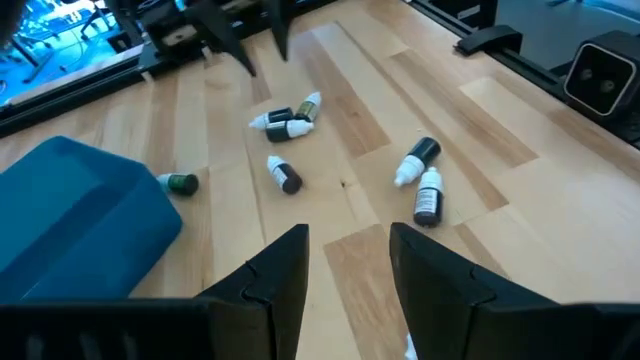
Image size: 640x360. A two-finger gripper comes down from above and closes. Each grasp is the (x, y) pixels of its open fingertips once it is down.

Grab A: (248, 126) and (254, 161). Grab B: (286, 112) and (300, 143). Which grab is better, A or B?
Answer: B

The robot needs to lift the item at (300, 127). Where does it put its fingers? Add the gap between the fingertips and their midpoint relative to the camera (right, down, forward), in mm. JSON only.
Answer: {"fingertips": [[271, 148], [325, 96]], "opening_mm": 90, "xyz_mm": [-24, -66, 343]}

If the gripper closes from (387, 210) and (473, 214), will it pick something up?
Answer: Yes

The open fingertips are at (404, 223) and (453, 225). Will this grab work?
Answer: Yes

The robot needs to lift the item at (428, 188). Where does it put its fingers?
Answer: [[402, 198], [459, 202]]

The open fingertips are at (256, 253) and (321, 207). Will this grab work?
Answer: No

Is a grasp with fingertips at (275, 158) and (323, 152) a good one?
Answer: No

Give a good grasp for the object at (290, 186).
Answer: [[265, 191], [301, 165]]

